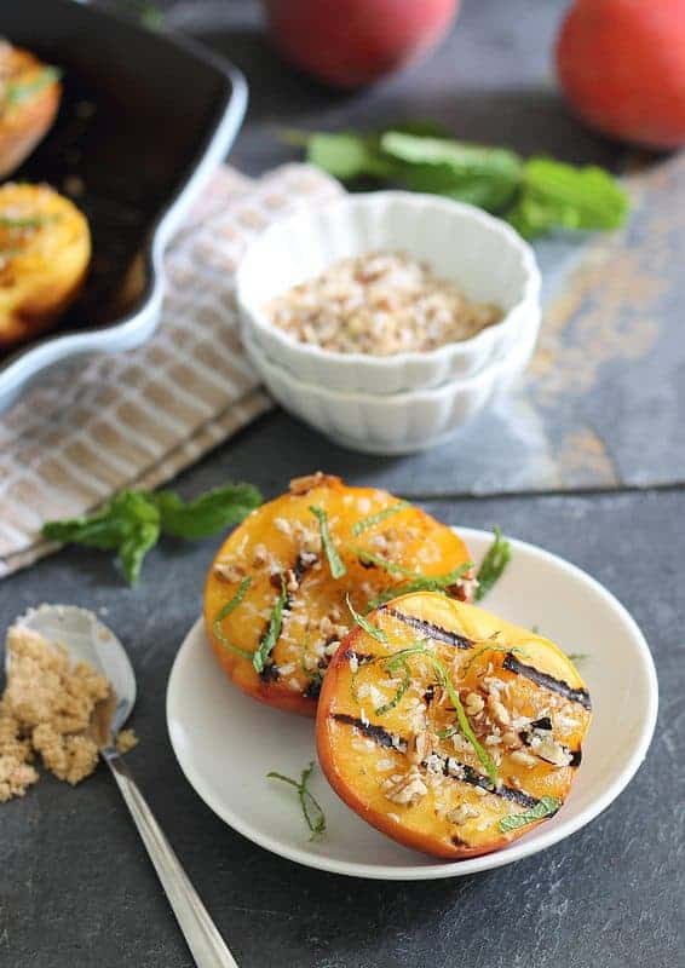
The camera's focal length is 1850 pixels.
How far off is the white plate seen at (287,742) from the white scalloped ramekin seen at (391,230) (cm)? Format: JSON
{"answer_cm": 21.2}
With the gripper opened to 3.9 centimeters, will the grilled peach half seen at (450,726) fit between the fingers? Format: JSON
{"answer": false}
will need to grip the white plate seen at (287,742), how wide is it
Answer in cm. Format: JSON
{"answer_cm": 12.9}
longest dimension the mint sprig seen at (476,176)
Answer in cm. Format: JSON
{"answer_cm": 13.2}
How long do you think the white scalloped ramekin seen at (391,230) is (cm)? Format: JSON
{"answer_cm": 10.2}
